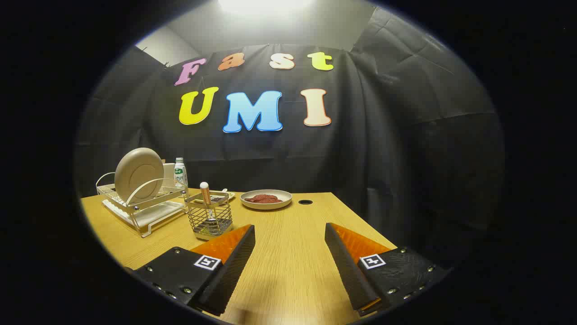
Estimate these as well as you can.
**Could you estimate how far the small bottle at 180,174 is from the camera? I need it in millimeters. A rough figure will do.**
About 502 millimeters

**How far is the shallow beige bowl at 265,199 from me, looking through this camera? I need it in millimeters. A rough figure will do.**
About 537 millimeters

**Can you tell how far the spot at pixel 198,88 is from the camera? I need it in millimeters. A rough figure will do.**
About 745 millimeters

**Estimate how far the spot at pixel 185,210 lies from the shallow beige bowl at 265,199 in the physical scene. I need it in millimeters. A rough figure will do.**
About 296 millimeters

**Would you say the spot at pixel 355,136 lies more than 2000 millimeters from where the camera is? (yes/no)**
No

